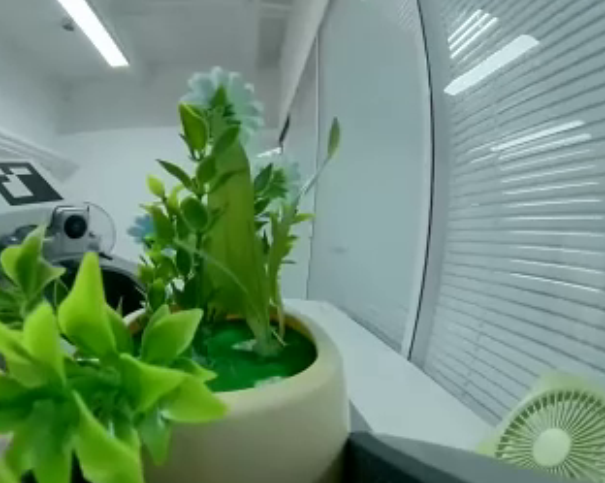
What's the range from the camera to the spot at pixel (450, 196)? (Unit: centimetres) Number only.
54
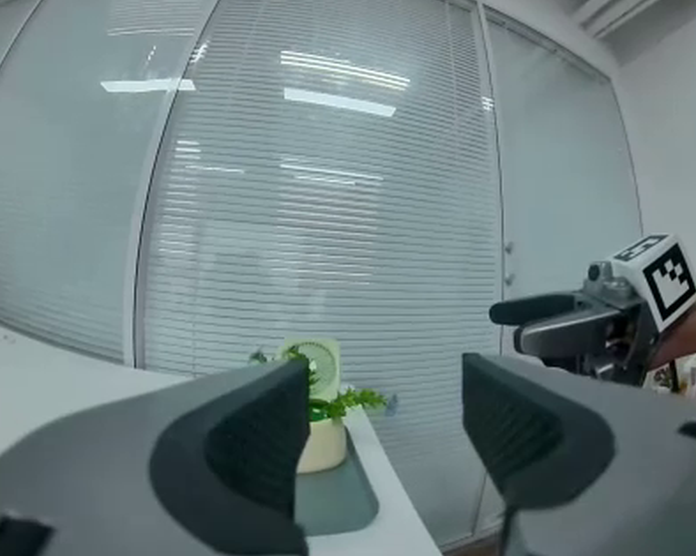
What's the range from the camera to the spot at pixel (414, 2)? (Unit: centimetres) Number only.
60
